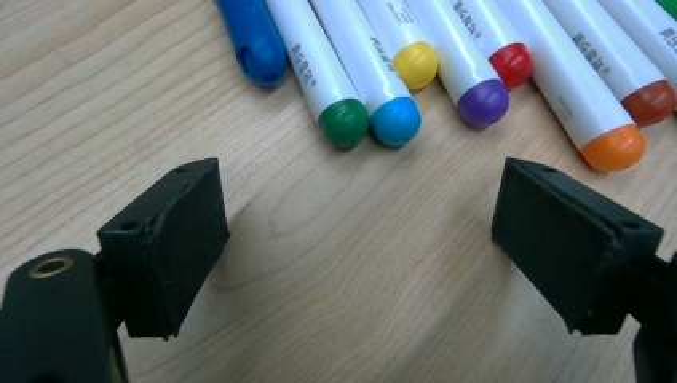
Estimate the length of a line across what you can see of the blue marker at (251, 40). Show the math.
Real span ≈ 1.5 cm
Edge pixels: (233, 47), (277, 31)
Span in the image = √((277 − 233)² + (47 − 31)²) = 47 px
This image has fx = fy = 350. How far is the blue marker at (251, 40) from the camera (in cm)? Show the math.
Distance from the camera = focal length × real span / span in the image = 350 × 1.5 / 47 = 11.2 cm
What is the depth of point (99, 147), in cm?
11.2
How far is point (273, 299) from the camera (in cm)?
9.4
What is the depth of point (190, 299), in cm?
7.4
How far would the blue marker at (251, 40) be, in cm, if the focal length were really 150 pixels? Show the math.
Distance from the camera = focal length × real span / span in the image = 150 × 1.5 / 47 = 4.8 cm
